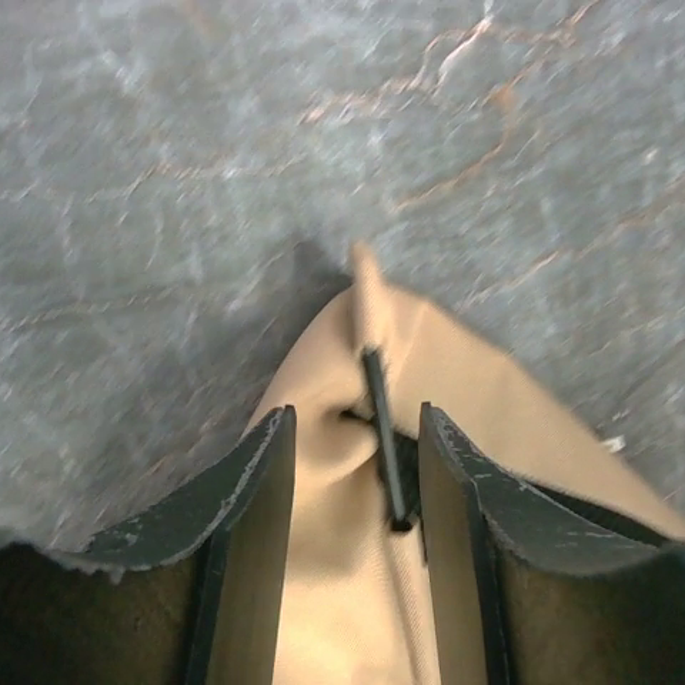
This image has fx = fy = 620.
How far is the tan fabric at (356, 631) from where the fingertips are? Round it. The tan fabric at (356, 631) sits 11 cm from the gripper's fingertips.
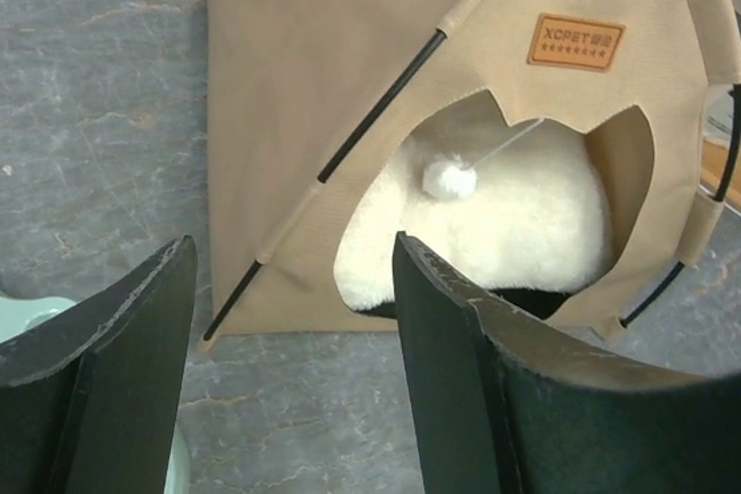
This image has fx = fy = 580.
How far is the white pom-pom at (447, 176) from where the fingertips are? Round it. The white pom-pom at (447, 176) sits 32 cm from the gripper's fingertips.
